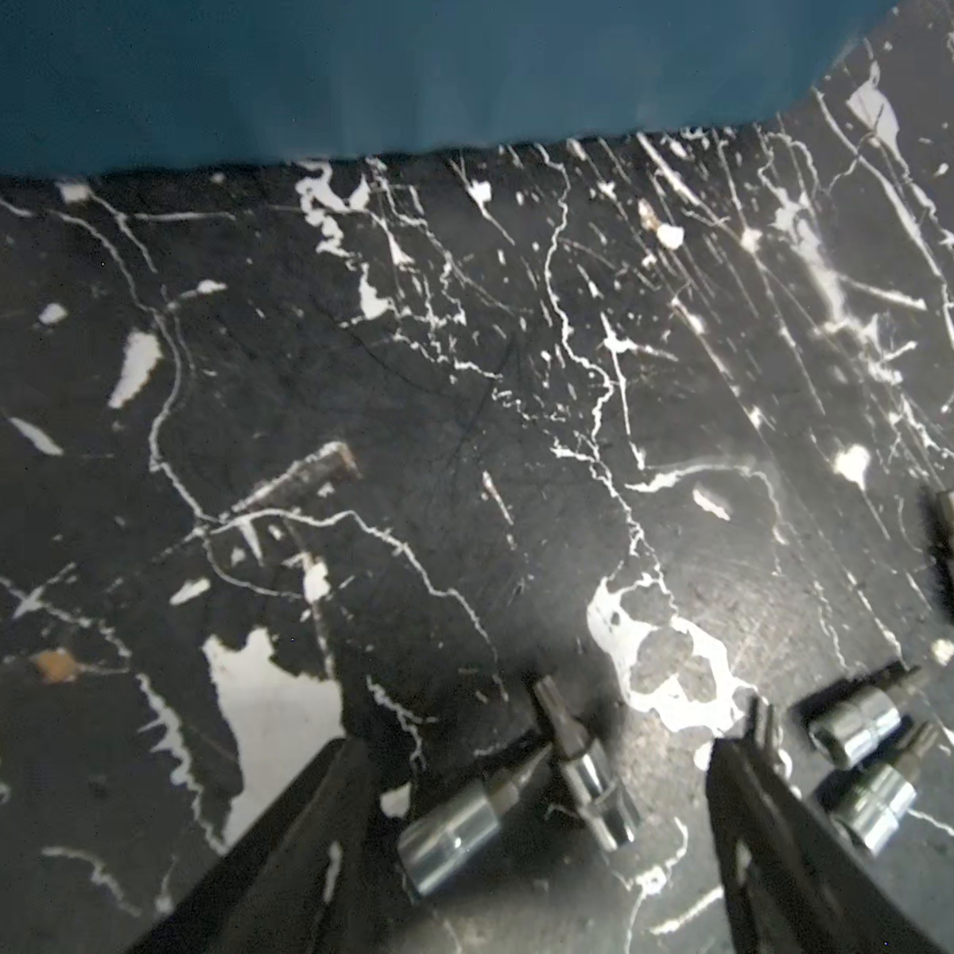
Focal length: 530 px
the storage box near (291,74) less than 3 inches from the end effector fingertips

No

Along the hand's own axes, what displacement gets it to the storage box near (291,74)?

Left 1.7 inches, up 4.0 inches and forward 1.8 inches

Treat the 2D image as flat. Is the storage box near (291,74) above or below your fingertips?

Above

